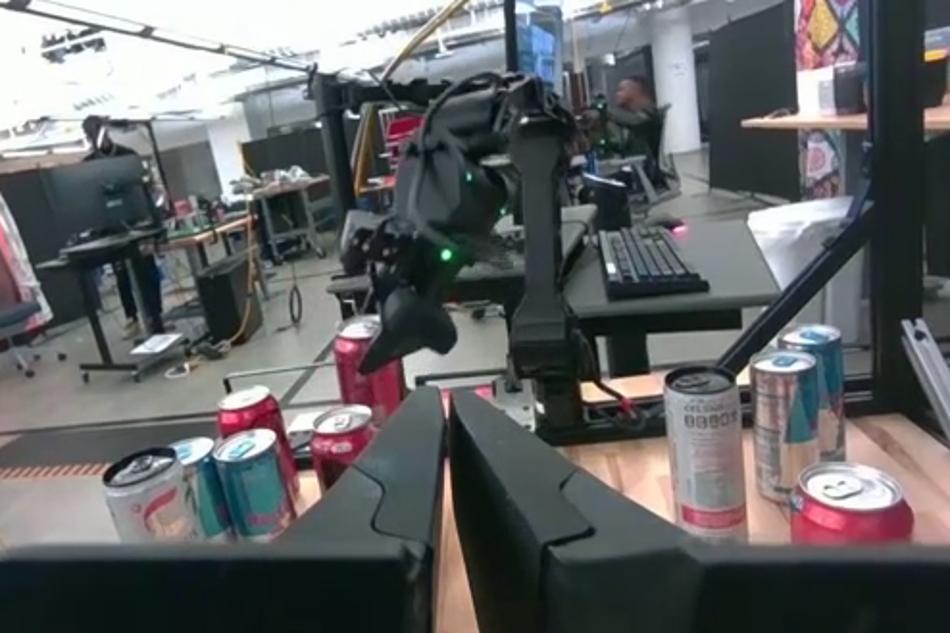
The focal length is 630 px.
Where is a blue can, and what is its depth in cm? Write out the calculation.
Position in the image: (249, 453)
Opposite edges: (225, 494), (283, 479)
Apparent size = sqrt((283 - 225)^2 + (494 - 479)^2) = 60 px
Physical size: about 4.7 cm
Depth = focal length * physical size / apparent size = 630 * 4.7 / 60 = 49.4 cm
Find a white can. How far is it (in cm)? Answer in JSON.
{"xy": [700, 387], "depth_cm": 50.7}
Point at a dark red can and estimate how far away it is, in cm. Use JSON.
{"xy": [372, 389], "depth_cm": 60.5}
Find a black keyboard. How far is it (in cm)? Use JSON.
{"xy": [645, 268], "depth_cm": 108.2}
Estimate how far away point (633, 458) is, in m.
0.700
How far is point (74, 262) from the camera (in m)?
3.991
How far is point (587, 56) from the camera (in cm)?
510.6
